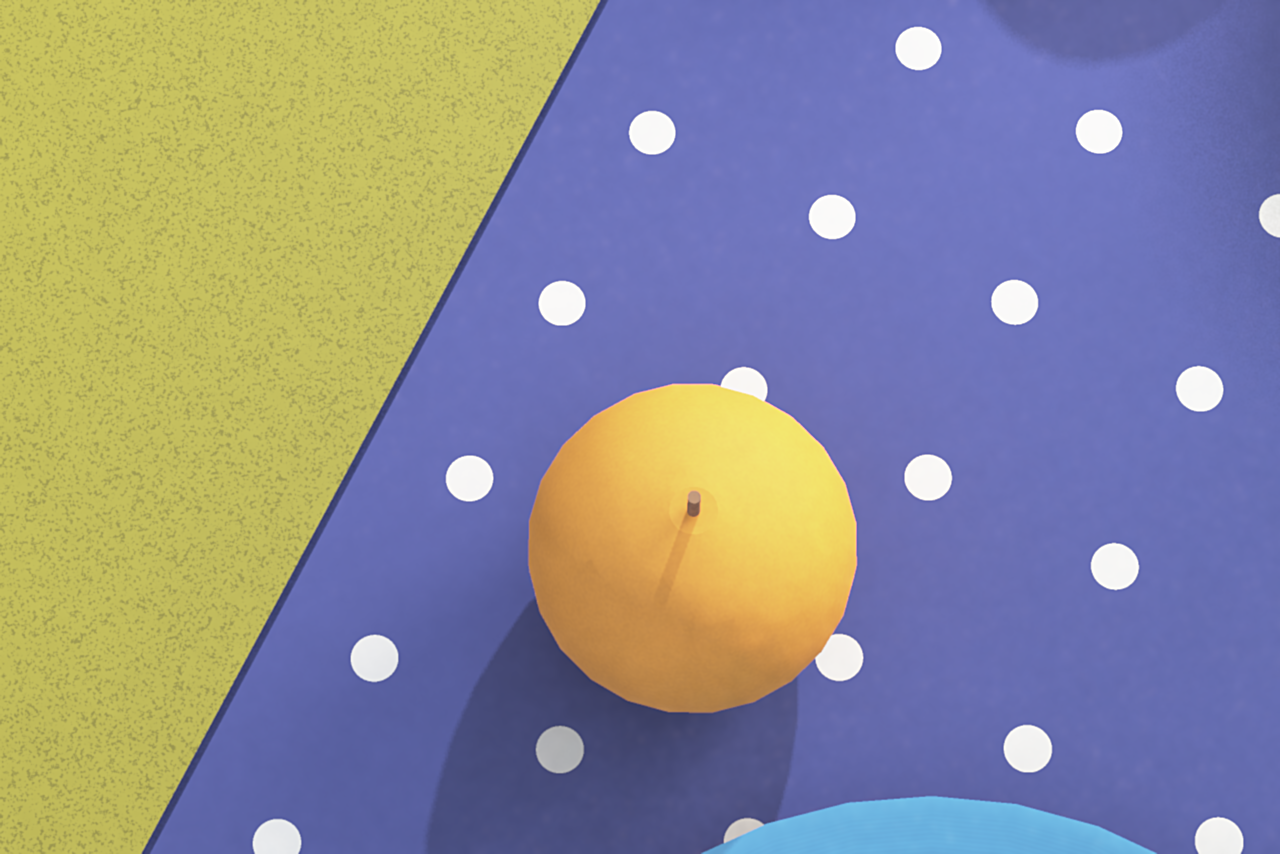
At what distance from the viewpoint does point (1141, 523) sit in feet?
2.470

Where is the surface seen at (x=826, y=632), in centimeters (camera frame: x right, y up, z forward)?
(3.6, -3.9, 71.1)

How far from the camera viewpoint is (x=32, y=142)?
1693 mm

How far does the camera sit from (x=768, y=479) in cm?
69.8

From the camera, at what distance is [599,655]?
27.71 inches

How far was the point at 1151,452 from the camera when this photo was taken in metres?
0.757

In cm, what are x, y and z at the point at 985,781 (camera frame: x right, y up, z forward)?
(6.9, -7.0, 73.9)

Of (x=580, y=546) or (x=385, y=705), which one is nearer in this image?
(x=580, y=546)

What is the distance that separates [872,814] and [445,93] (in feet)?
3.325

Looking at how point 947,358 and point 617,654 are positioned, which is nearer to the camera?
point 617,654

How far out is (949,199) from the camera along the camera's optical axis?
0.772 meters

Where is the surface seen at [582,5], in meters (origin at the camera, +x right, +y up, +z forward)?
(-0.026, 0.194, 1.710)

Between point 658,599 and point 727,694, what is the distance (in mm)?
27

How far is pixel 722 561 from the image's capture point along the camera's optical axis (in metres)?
0.692

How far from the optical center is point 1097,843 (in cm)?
71.8

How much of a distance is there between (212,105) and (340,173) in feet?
0.222

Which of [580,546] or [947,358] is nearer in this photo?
[580,546]

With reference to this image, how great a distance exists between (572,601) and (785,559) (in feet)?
0.135

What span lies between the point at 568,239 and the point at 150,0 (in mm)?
978

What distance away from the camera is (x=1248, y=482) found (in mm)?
755

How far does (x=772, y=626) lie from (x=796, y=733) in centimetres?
5.1
